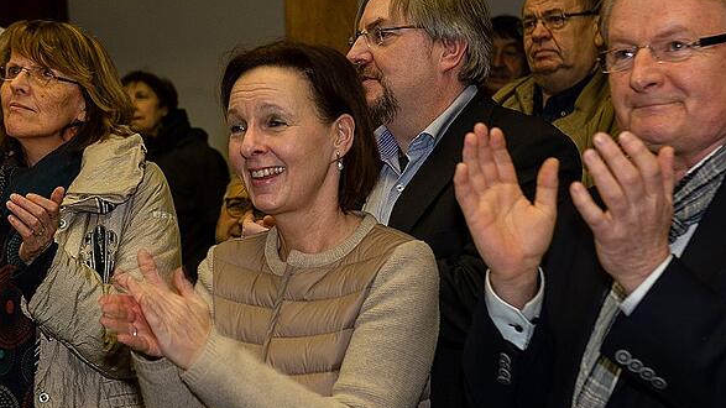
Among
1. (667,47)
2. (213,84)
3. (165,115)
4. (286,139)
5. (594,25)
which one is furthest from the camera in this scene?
(213,84)

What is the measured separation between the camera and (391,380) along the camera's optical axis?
209 centimetres

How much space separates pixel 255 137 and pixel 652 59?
2.47ft

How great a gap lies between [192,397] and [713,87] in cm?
103

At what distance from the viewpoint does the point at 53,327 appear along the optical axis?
277 centimetres

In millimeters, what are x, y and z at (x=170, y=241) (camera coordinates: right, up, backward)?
(-478, -93, -3041)

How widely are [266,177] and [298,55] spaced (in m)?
0.24

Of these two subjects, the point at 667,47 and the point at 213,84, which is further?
the point at 213,84

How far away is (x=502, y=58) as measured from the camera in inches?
215

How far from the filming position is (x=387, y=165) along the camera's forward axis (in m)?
2.85

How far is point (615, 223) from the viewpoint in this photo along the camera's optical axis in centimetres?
169

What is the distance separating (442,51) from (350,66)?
20.3 inches

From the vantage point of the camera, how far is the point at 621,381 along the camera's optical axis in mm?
1880

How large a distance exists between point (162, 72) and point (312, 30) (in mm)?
3563

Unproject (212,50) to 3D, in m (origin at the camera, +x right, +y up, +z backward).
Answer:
(-0.92, 0.94, -7.50)

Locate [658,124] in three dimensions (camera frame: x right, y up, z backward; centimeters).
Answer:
(46, 12, -192)

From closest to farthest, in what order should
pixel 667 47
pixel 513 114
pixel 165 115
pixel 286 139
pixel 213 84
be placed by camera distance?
pixel 667 47 → pixel 286 139 → pixel 513 114 → pixel 165 115 → pixel 213 84

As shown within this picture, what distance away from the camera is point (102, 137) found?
3178 mm

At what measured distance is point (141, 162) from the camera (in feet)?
10.1

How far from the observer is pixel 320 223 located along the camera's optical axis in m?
2.34

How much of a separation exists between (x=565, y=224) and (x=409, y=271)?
0.28 m

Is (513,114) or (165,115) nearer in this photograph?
(513,114)

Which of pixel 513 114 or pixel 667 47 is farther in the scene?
pixel 513 114
